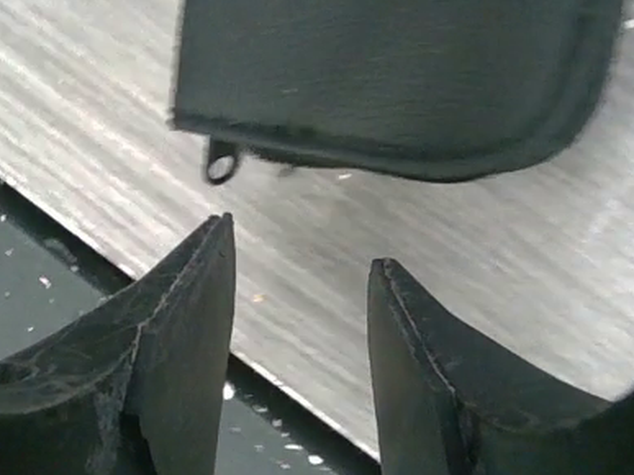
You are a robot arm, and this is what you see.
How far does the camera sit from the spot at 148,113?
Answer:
19 centimeters
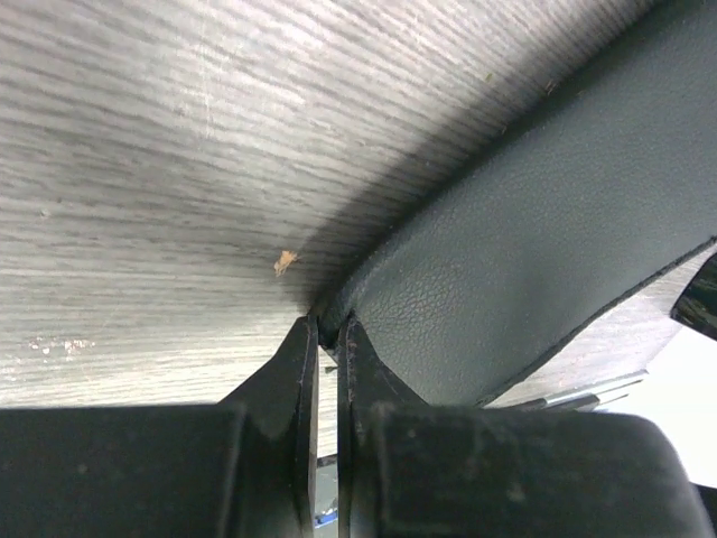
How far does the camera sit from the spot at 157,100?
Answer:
9 centimeters
